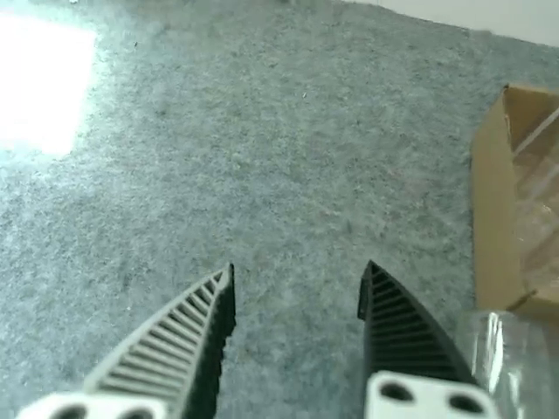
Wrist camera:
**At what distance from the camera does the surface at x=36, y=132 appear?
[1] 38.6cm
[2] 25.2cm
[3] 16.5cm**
[2]

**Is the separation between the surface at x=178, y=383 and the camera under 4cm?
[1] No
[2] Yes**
[1]

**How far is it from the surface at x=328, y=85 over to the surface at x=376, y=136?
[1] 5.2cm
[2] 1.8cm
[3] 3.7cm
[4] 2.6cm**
[1]

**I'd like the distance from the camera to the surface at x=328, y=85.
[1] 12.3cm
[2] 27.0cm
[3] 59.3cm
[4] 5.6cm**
[2]

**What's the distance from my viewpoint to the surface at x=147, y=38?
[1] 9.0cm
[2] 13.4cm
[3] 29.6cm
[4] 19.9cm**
[3]

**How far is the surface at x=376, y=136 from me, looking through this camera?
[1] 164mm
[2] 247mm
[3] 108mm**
[2]

